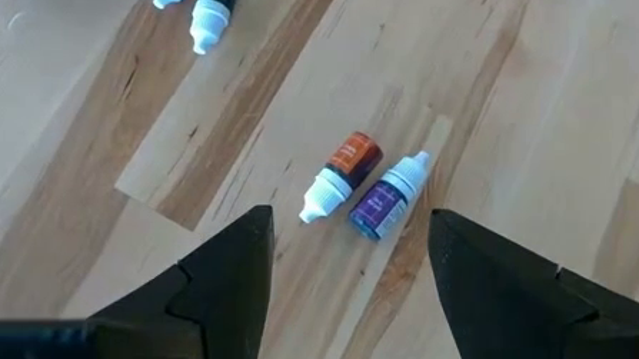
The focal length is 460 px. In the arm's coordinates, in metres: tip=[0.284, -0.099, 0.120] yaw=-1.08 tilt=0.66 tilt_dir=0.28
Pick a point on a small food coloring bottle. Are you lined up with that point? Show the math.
Small food coloring bottle: at (353, 160)
Going straight down, the gripper lands at: (302, 262)
Offset right in the picture ~ 0.020 m
Offset up in the picture ~ 0.045 m
Picture right, in the arm's axes = (cos(yaw), sin(yaw)) = (cos(-1.08), sin(-1.08)) = (0.471, -0.882)
Picture up, in the arm's axes = (-sin(yaw), cos(yaw)) = (0.882, 0.471)
Move = offset right * picture right + offset up * picture up = 0.020 * (0.471, -0.882) + 0.045 * (0.882, 0.471) = (0.049, 0.004) m
Target = tip + move = (0.284, -0.099) + (0.049, 0.004) = (0.333, -0.095) m
Distance to move = sqrt(0.049**2 + 0.004**2) = 0.049 m
Lined up (within 0.02 m)? 0.049 >= 0.02, so no
